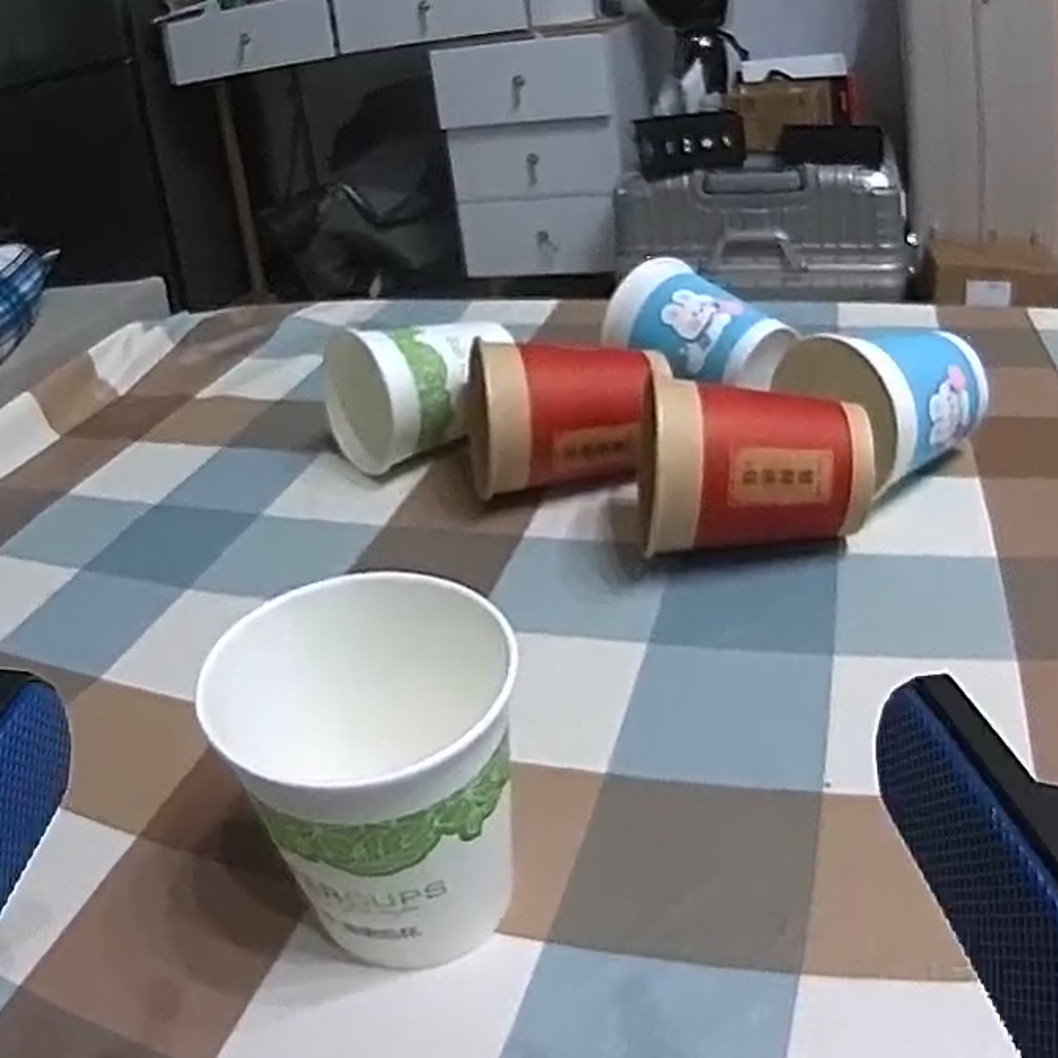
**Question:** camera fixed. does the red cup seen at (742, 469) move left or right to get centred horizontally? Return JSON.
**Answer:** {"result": "left"}

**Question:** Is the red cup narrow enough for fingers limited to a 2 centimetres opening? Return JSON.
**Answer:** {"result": false}

